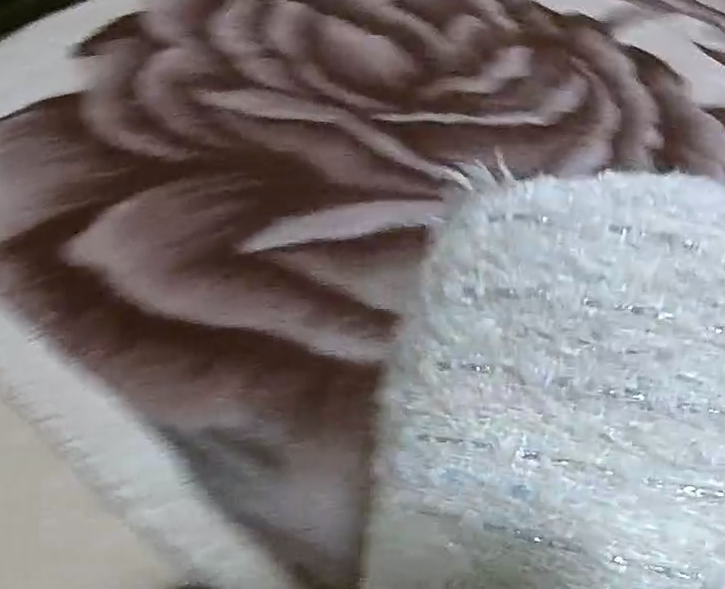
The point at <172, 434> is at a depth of 9 in.
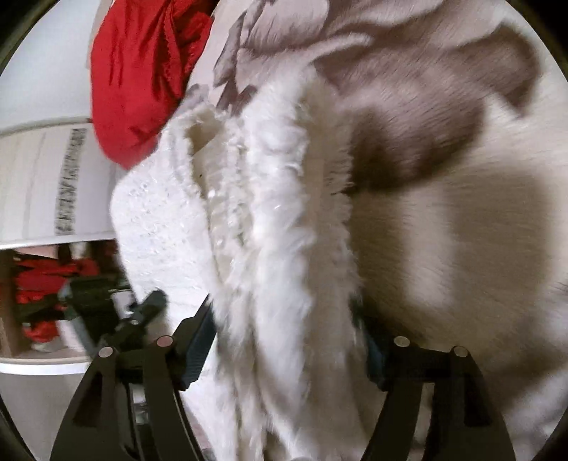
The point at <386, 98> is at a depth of 3 in.
